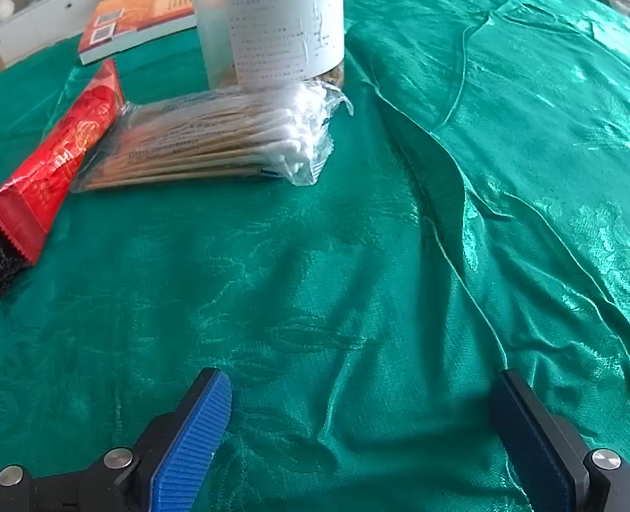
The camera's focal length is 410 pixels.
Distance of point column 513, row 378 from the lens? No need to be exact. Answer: About 4 in.
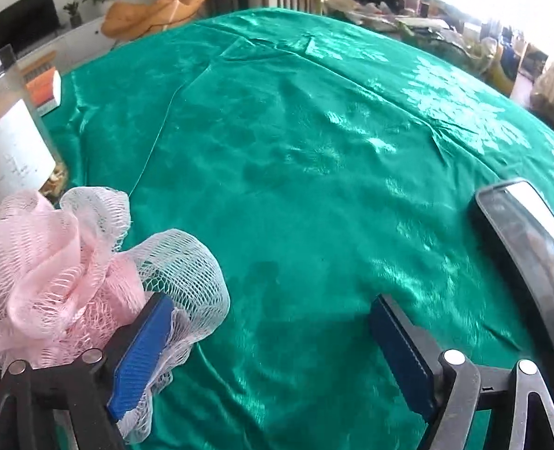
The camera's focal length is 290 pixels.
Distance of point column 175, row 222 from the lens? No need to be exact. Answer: About 6 in.
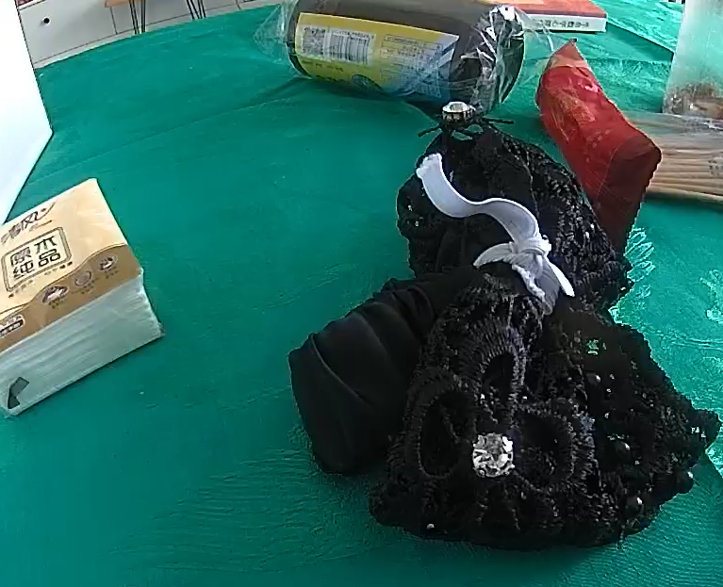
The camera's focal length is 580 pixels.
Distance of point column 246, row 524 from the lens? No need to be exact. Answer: About 5 in.
